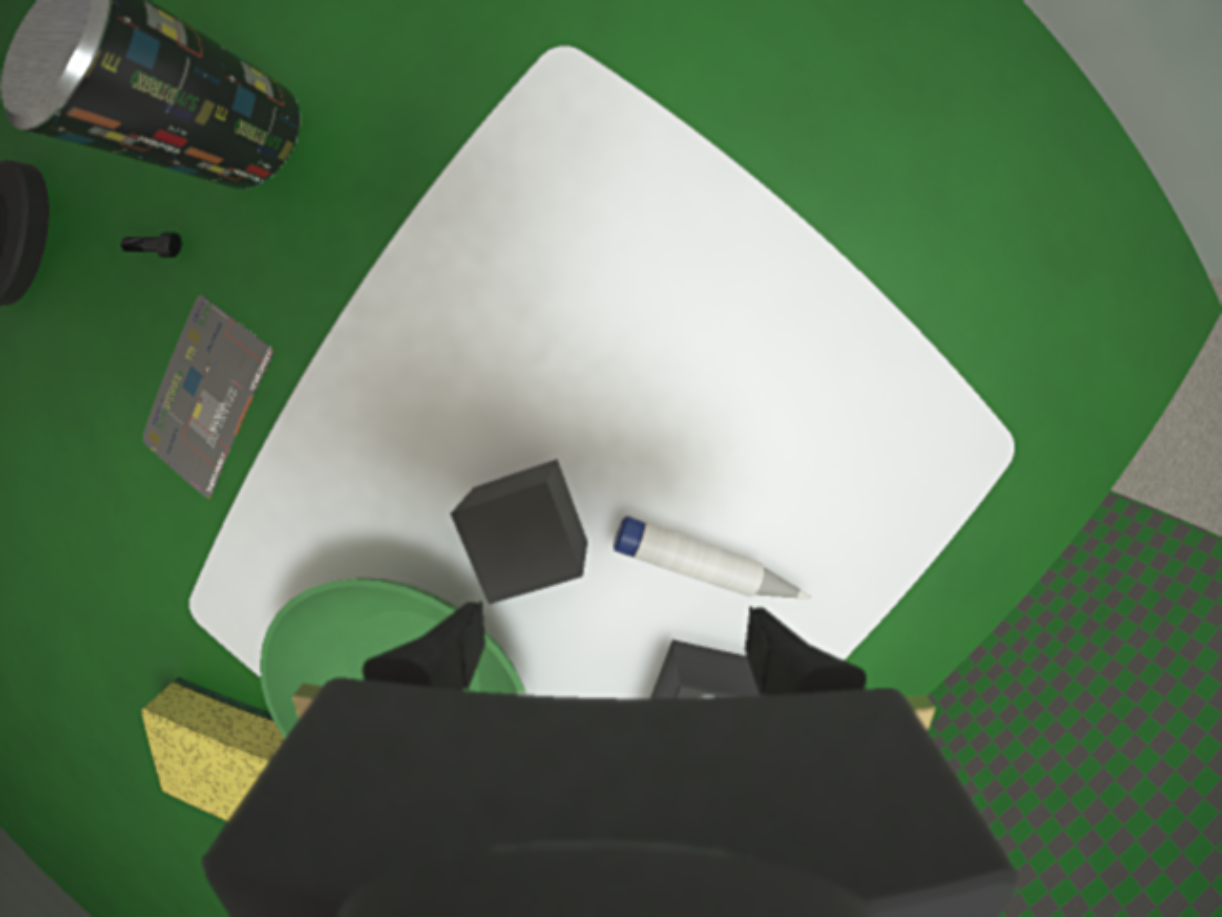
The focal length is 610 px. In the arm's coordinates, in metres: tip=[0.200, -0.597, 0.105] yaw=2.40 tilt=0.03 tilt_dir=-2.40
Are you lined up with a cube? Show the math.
Cube: pixel (522, 532)
Spot straight below the gripper: (616, 513)
Gap right in the image ≈ -0.035 m
Gap up in the image ≈ 0.004 m
Image right, in the arm's axes = (cos(yaw), sin(yaw)) = (cos(2.40), sin(2.40)) = (-0.737, 0.675)
Image up, in the arm's axes = (-sin(yaw), cos(yaw)) = (-0.675, -0.737)
Move = gap right × image right + gap up × image up = -0.035 × (-0.737, 0.675) + 0.004 × (-0.675, -0.737) = (0.023, -0.027) m
Goal = tip + move = (0.200, -0.597) + (0.023, -0.027) = (0.223, -0.624) m
Length of the move = √(0.023² + (-0.027)²) = 0.035 m
Lined up (within 0.02 m)? 0.035 ≥ 0.02, so no
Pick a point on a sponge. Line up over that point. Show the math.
Sponge: pixel (209, 746)
Spot straight below the gripper: (616, 513)
Gap right in the image ≈ -0.209 m
Gap up in the image ≈ -0.125 m
Image right, in the arm's axes = (cos(yaw), sin(yaw)) = (cos(2.40), sin(2.40)) = (-0.737, 0.675)
Image up, in the arm's axes = (-sin(yaw), cos(yaw)) = (-0.675, -0.737)
Move = gap right × image right + gap up × image up = -0.209 × (-0.737, 0.675) + (-0.125) × (-0.675, -0.737) = (0.238, -0.049) m
Goal = tip + move = (0.200, -0.597) + (0.238, -0.049) = (0.438, -0.646) m
Length of the move = √(0.238² + (-0.049)²) = 0.243 m
Lined up to begin with (within 0.02 m)? 0.243 ≥ 0.02, so no
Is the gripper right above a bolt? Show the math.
Bolt: pixel (151, 245)
Spot straight below the gripper: (616, 513)
Gap right in the image ≈ -0.225 m
Gap up in the image ≈ 0.126 m
Image right, in the arm's axes = (cos(yaw), sin(yaw)) = (cos(2.40), sin(2.40)) = (-0.737, 0.675)
Image up, in the arm's axes = (-sin(yaw), cos(yaw)) = (-0.675, -0.737)
Move = gap right × image right + gap up × image up = -0.225 × (-0.737, 0.675) + 0.126 × (-0.675, -0.737) = (0.081, -0.245) m
Goal = tip + move = (0.200, -0.597) + (0.081, -0.245) = (0.281, -0.842) m
Length of the move = √(0.081² + (-0.245)²) = 0.258 m
Lined up (within 0.02 m)? 0.258 ≥ 0.02, so no
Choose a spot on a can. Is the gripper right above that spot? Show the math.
Can: pixel (147, 90)
Spot straight below the gripper: (616, 513)
Gap right in the image ≈ -0.147 m
Gap up in the image ≈ 0.159 m
Image right, in the arm's axes = (cos(yaw), sin(yaw)) = (cos(2.40), sin(2.40)) = (-0.737, 0.675)
Image up, in the arm's axes = (-sin(yaw), cos(yaw)) = (-0.675, -0.737)
Move = gap right × image right + gap up × image up = -0.147 × (-0.737, 0.675) + 0.159 × (-0.675, -0.737) = (0.001, -0.216) m
Goal = tip + move = (0.200, -0.597) + (0.001, -0.216) = (0.201, -0.813) m
Length of the move = √(0.001² + (-0.216)²) = 0.216 m
Lined up (within 0.02 m)? 0.216 ≥ 0.02, so no
